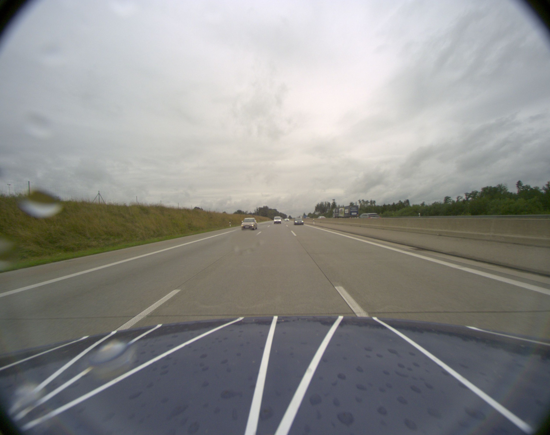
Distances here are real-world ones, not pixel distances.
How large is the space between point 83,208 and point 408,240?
80.0 feet

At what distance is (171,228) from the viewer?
23.8 metres

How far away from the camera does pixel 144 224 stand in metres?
20.1

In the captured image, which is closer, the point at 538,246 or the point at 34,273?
the point at 538,246

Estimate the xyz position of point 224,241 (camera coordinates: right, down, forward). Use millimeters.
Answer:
(-3805, 1592, 14131)

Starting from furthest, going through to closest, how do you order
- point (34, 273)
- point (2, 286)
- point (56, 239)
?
point (56, 239), point (34, 273), point (2, 286)

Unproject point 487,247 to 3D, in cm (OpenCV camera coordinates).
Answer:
(809, 105, 738)

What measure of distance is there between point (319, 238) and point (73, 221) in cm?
1767

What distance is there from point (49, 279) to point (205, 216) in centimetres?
3460

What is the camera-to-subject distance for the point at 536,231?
20.8ft

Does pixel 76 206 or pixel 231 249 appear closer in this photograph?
pixel 231 249

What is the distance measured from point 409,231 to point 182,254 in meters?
13.6

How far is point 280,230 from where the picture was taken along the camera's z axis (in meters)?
24.6

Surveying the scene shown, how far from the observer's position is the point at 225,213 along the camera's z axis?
58.2 metres

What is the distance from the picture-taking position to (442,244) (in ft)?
29.0

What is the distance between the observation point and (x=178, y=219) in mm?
28218

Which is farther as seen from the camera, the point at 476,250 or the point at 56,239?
the point at 56,239

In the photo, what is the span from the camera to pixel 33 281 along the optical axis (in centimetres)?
573

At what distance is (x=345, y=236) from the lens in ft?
48.5

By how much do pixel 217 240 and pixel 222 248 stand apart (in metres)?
4.59

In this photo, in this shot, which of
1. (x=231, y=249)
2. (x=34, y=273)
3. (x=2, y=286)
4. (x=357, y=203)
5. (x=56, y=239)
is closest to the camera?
(x=2, y=286)

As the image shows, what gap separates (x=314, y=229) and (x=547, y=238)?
18.0 metres

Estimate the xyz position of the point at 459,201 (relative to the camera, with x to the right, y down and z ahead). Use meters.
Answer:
(50.41, -4.97, 52.97)
